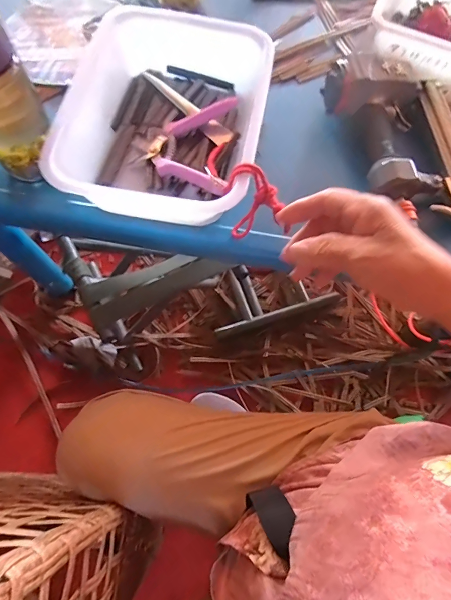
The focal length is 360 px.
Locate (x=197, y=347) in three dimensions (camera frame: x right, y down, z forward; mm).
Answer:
(-67, 115, 845)

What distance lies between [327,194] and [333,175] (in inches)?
9.25

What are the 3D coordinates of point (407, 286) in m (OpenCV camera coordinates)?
(0.130, -0.009, 0.252)

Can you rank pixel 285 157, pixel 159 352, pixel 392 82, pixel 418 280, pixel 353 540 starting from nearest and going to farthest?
pixel 353 540, pixel 418 280, pixel 392 82, pixel 285 157, pixel 159 352

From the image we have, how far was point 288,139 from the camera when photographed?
541mm

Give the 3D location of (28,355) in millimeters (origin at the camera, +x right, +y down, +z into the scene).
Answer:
(-448, 130, 821)

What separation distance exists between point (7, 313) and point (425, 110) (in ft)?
2.97

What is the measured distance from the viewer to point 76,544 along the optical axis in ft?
0.87

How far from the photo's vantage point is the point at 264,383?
818 mm

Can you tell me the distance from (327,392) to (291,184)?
0.49 metres

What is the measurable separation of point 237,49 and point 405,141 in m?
0.24

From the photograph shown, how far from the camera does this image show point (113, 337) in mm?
586

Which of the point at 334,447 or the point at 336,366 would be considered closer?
the point at 334,447

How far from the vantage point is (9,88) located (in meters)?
0.36

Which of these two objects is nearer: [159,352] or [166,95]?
[166,95]

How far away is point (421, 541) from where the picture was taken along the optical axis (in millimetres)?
179

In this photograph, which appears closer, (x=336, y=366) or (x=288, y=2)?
(x=288, y=2)

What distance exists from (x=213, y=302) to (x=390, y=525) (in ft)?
2.38

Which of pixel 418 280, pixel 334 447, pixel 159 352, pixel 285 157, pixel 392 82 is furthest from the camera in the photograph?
pixel 159 352

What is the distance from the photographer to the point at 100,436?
0.40 m

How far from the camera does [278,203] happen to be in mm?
390

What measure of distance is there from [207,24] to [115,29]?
11.0cm

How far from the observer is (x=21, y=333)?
2.740 ft
